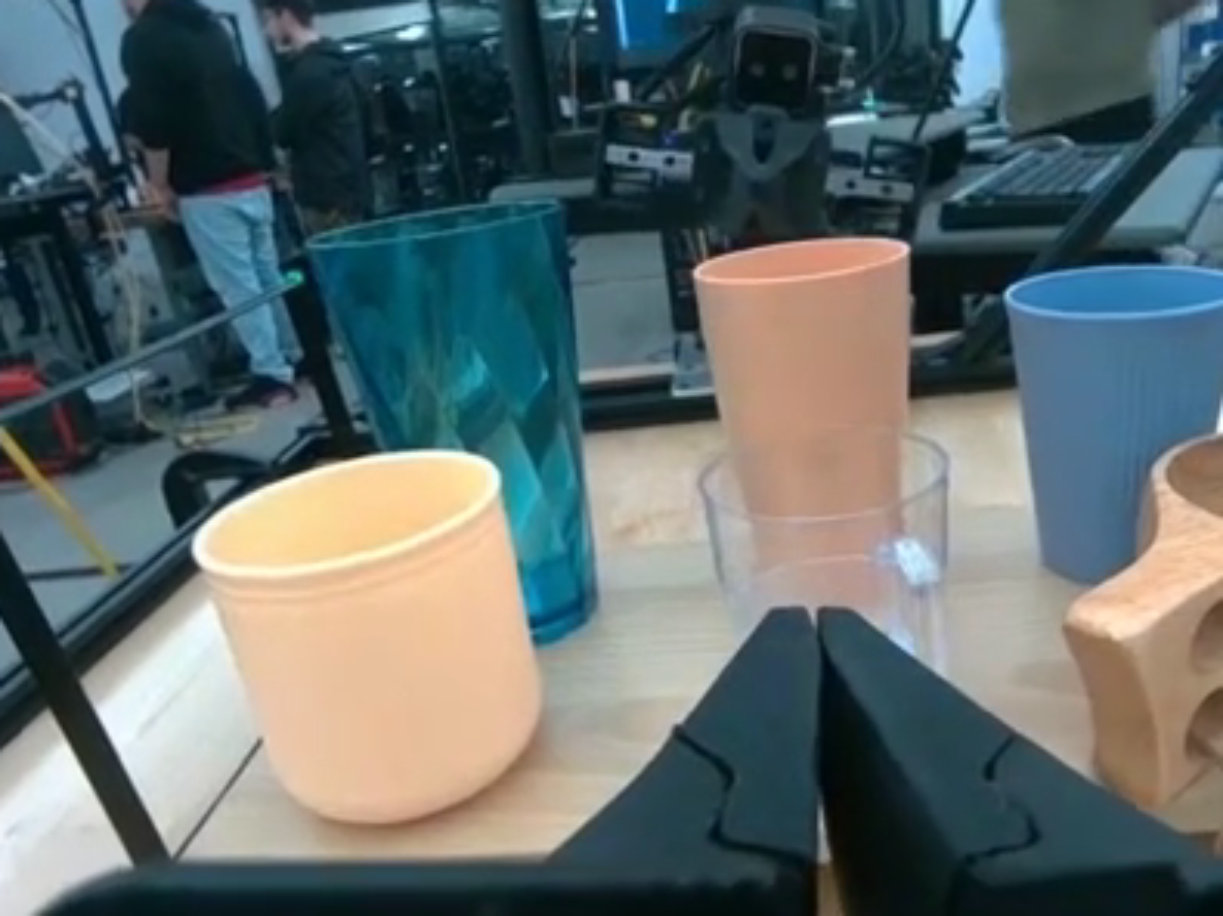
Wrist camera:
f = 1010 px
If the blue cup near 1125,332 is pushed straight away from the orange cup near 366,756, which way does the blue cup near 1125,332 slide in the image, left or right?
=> Right.
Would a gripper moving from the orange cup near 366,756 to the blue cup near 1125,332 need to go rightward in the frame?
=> Yes.
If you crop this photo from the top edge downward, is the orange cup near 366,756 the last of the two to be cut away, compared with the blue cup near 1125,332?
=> Yes.
